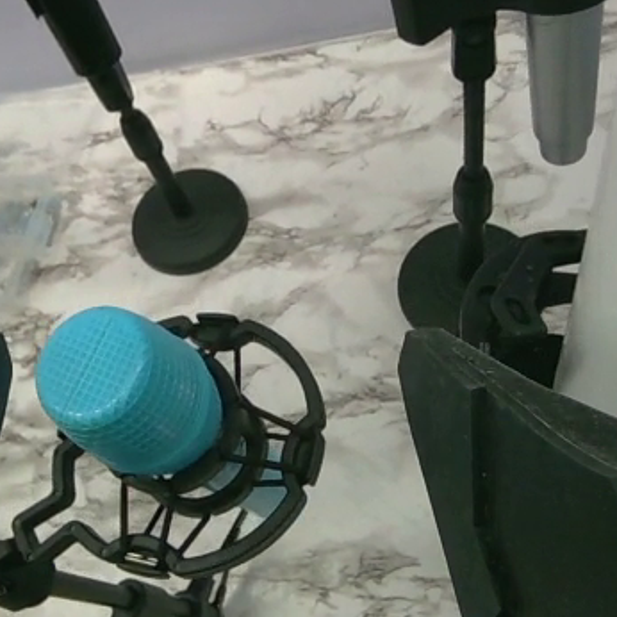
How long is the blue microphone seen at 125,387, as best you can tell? Taking its longest dimension, the blue microphone seen at 125,387 measures about 61 mm.
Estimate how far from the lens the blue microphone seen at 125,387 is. Looking through the camera, the blue microphone seen at 125,387 is about 186 mm away.
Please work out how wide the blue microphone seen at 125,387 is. The real-world width of the blue microphone seen at 125,387 is close to 40 mm.
